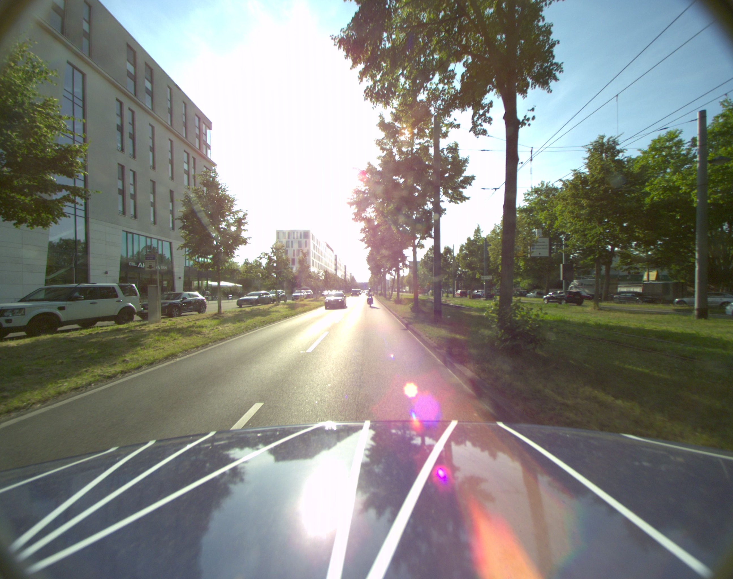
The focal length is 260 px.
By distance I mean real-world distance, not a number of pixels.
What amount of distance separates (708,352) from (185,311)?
2101 centimetres

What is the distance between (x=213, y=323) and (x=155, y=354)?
6.31m

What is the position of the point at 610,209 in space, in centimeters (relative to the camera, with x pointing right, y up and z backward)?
(1369, 468, -1452)

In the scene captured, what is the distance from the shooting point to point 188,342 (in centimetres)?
824

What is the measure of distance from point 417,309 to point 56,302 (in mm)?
15333

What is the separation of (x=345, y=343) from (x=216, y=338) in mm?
4513

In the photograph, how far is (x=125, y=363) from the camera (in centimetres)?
604

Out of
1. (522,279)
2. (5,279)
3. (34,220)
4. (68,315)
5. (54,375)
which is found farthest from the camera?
(522,279)

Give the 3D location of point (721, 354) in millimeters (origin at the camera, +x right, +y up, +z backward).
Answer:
(8015, -1398, -5841)

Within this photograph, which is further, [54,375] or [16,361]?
[16,361]

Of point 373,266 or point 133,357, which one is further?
point 373,266

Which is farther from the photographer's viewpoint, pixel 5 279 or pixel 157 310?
pixel 5 279

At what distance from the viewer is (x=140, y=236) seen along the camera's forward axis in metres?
25.2

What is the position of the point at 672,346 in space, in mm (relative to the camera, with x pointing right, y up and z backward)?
(7803, -1379, -6597)

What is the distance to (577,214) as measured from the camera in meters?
14.2

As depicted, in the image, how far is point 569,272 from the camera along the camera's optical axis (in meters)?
29.9

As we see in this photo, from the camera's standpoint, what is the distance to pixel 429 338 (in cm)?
758

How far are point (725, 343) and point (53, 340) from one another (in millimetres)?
19225

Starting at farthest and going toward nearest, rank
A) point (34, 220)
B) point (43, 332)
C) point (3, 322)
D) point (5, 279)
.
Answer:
point (5, 279) → point (43, 332) → point (3, 322) → point (34, 220)

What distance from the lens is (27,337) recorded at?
8.22 m

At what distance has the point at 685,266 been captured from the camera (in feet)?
108

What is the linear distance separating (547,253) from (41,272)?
44551 millimetres

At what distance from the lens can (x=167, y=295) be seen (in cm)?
1549
